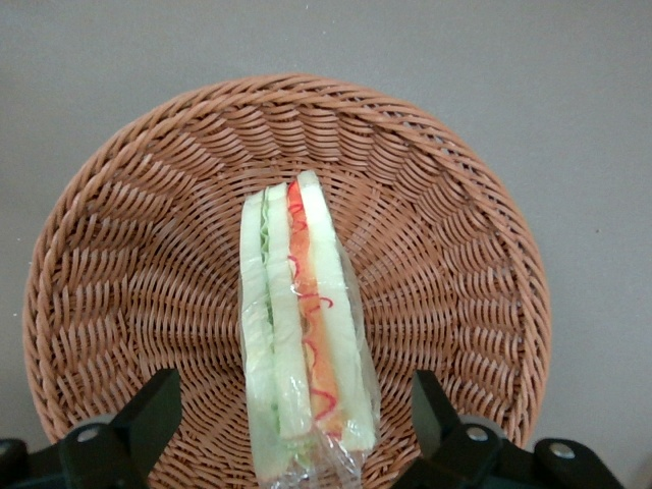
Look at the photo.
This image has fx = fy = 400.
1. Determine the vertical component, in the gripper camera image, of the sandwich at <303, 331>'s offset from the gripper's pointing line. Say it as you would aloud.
Up two centimetres
